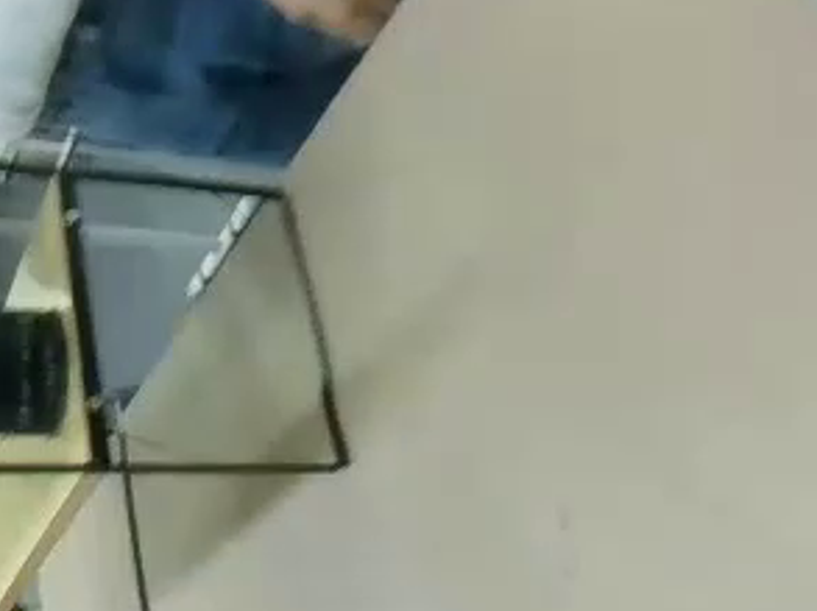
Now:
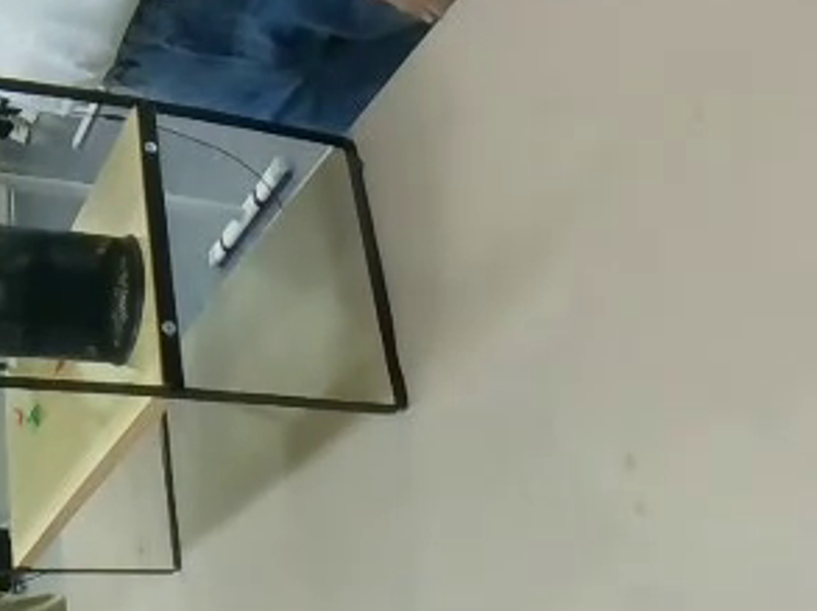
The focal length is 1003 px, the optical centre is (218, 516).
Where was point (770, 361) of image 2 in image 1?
[697, 419]
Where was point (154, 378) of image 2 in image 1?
[82, 453]
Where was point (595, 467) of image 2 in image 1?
[527, 529]
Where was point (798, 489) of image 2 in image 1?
[729, 555]
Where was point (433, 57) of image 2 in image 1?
[355, 105]
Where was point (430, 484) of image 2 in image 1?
[372, 544]
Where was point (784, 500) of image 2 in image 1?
[716, 566]
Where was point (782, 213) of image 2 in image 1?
[704, 261]
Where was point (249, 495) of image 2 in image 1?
[206, 551]
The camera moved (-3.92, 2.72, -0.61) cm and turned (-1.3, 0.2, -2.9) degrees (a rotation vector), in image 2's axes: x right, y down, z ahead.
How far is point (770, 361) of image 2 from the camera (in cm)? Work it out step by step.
Same point in image 1: (697, 419)
Lens distortion: too large to triangulate
Depth ≈ 36.3 cm
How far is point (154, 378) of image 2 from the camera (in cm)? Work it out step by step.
Same point in image 1: (82, 453)
Lens distortion: small
Corrected for the turn = (82, 453) rotated by (1.3, -0.2, 2.9) degrees = (82, 423)
Disparity in x = 82 - 154 = -72 px
Pixels from centre = 82 - 218 = -136 px
Depth = (focal length · move right - pixels from centre · move ahead) / disparity = (1003 · (-3.92) - (-136) · (-0.61)) / (-72) = (-3931.76 - 82.96) / (-72) = -4014.72 / (-72) = 55.8 cm
